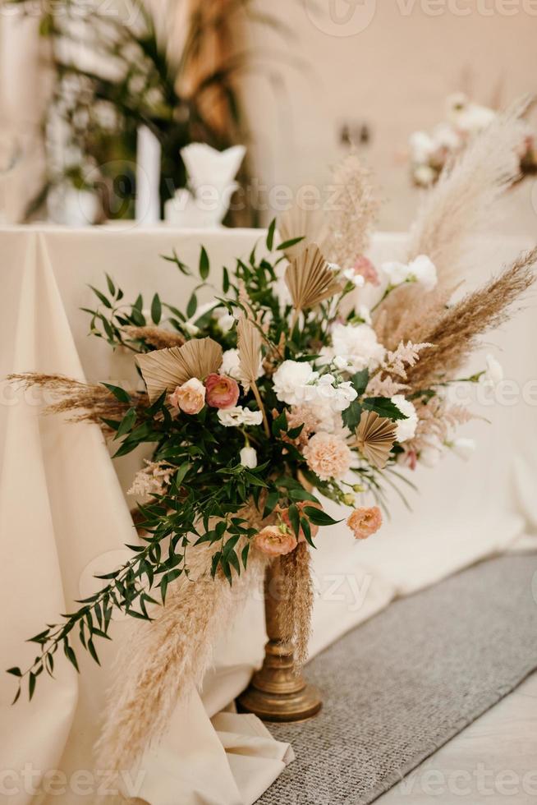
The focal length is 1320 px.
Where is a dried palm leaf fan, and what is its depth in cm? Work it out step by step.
Location: (179, 365)
Endpoints: (144, 378), (221, 349)
Size in pixels = √((221 − 144)² + (378 − 349)²) = 82 px
Real size ≈ 11.7 cm
Depth = focal length × real size / size in pixels = 1320 × 11.7 / 82 = 188.3 cm
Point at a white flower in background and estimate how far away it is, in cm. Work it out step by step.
Location: (356, 346)
Endpoints: (332, 330), (381, 361)
Size in pixels = √((381 − 332)² + (361 − 330)²) = 58 px
Real size ≈ 8.8 cm
Depth = focal length × real size / size in pixels = 1320 × 8.8 / 58 = 200.3 cm
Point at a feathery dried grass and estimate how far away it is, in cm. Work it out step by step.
Location: (170, 656)
Endpoints: (99, 766), (252, 551)
Size in pixels = √((252 − 99)² + (766 − 551)²) = 264 px
Real size ≈ 34.9 cm
Depth = focal length × real size / size in pixels = 1320 × 34.9 / 264 = 174.5 cm
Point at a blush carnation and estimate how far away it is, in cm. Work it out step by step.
Location: (328, 456)
Endpoints: (310, 439), (345, 473)
Size in pixels = √((345 − 310)² + (473 − 439)²) = 49 px
Real size ≈ 7.0 cm
Depth = focal length × real size / size in pixels = 1320 × 7.0 / 49 = 188.6 cm
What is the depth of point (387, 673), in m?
2.374
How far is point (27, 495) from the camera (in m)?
1.931
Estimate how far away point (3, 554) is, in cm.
190.4
